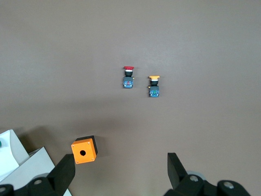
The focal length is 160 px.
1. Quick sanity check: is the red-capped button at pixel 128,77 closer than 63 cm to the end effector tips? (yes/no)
Yes.
